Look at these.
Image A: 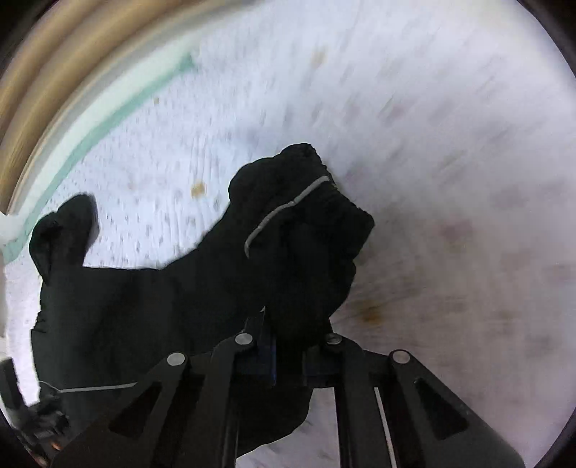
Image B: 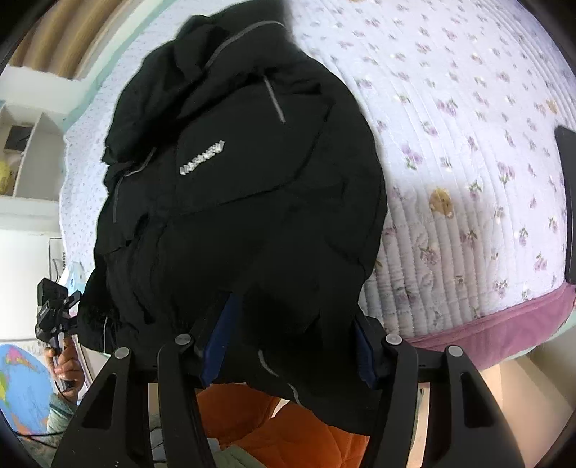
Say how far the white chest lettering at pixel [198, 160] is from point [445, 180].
Approximately 0.26 m
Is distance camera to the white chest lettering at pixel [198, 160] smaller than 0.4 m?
Yes
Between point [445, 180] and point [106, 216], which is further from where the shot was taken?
Point [106, 216]
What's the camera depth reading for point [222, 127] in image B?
Approximately 0.22 m
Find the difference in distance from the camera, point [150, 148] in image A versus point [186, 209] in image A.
Approximately 0.13 m
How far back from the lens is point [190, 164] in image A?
Approximately 0.35 m
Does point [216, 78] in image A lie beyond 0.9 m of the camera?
No
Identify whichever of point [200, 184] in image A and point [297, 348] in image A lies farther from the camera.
Point [200, 184] in image A
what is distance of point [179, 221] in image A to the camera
Approximately 0.30 m
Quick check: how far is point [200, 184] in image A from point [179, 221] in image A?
Approximately 0.07 m
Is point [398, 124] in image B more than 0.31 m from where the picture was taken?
No
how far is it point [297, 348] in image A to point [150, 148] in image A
Approximately 0.54 m
